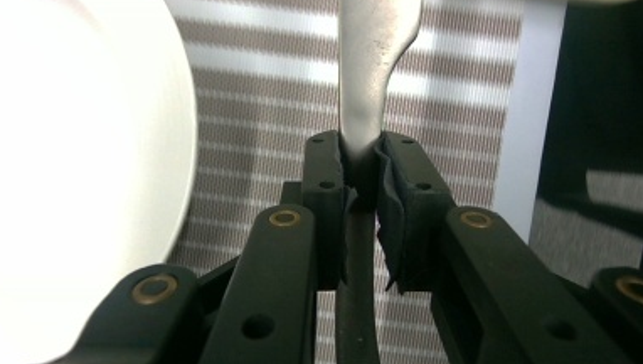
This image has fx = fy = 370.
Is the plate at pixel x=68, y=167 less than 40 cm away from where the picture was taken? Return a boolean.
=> True
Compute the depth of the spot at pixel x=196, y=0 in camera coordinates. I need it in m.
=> Approx. 0.183 m.
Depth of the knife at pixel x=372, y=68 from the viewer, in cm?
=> Approx. 9.9 cm.
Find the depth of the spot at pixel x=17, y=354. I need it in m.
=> Approx. 0.167 m.
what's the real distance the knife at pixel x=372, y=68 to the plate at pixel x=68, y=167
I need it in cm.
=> Approx. 16.6 cm.
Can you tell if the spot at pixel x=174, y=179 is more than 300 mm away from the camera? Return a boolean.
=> False
